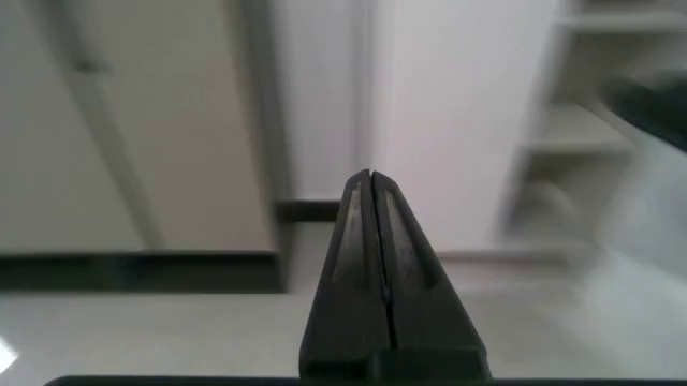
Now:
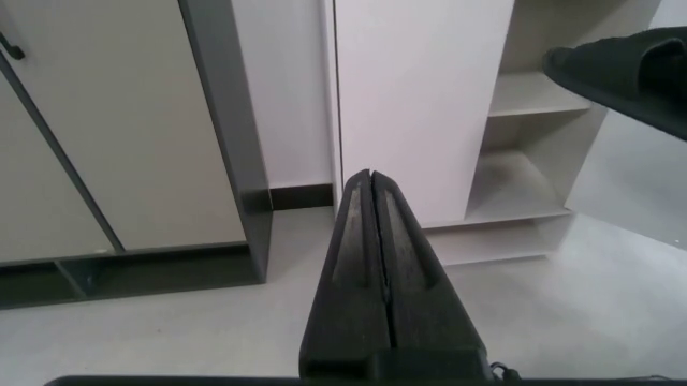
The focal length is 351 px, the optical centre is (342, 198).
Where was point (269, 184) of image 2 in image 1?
[295, 196]
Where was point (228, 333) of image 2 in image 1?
[248, 339]
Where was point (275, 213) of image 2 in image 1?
[297, 224]
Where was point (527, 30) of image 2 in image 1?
[566, 61]
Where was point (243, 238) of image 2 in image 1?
[268, 247]
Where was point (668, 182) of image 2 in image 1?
out of view
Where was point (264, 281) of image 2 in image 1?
[286, 291]
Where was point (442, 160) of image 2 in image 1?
[472, 187]
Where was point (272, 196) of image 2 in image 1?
[296, 208]
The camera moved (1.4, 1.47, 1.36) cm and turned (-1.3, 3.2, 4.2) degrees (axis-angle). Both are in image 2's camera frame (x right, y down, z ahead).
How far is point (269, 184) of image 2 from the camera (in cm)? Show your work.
Match in image 1: (295, 196)
Lens distortion: small
Without the rotation = (295, 196) rotated by (1.3, -3.2, -4.2) degrees = (275, 192)
Parallax in y = 192 - 184 = 8 px, too small to triangulate
Depth ≈ 79.4 cm
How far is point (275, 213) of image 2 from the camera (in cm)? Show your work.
Match in image 1: (297, 224)
Lens distortion: small
Without the rotation = (297, 224) rotated by (1.3, -3.2, -4.2) degrees = (279, 220)
Parallax in y = 220 - 213 = 7 px, too small to triangulate
Depth ≈ 82.0 cm
